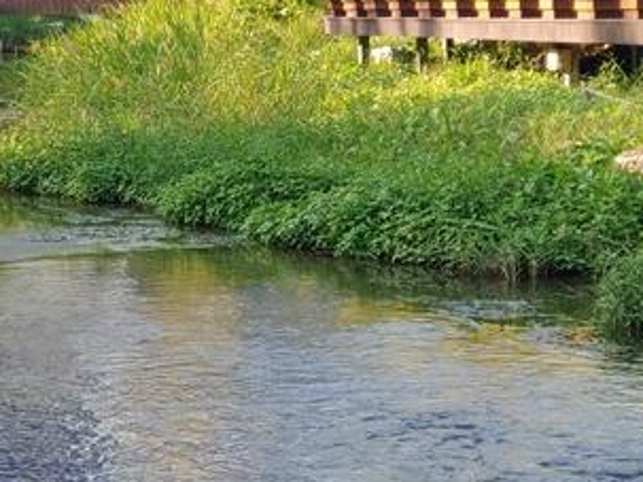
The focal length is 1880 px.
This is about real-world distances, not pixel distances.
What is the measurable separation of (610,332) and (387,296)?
1.55m

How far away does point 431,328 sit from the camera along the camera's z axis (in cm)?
908

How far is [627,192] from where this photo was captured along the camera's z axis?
10383 mm

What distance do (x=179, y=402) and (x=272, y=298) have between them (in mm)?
2446

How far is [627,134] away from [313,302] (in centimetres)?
293

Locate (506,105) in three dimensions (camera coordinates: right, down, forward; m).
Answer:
(1.32, -0.98, 13.58)

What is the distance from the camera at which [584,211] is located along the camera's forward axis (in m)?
10.4

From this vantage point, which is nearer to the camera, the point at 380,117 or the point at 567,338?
the point at 567,338

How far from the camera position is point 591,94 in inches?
549

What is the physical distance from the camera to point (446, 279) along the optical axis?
10.5 metres

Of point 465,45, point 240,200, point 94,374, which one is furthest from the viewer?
point 465,45

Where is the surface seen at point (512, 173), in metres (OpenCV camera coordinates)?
(1.11, -0.40, 11.02)

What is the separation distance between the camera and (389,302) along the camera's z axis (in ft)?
32.2

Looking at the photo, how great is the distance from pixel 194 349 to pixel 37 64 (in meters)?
9.81

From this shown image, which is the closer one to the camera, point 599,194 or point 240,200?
point 599,194

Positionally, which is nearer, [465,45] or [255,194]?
[255,194]

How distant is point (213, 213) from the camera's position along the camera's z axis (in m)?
12.8

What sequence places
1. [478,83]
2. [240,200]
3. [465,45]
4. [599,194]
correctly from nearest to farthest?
[599,194] < [240,200] < [478,83] < [465,45]

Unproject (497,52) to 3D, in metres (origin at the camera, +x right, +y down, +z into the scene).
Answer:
(1.67, -1.80, 18.02)

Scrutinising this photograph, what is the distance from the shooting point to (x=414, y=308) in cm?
961

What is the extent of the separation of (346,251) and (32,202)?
157 inches

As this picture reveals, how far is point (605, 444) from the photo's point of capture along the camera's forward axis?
6.89 m

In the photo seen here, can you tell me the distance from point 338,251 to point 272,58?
19.3ft
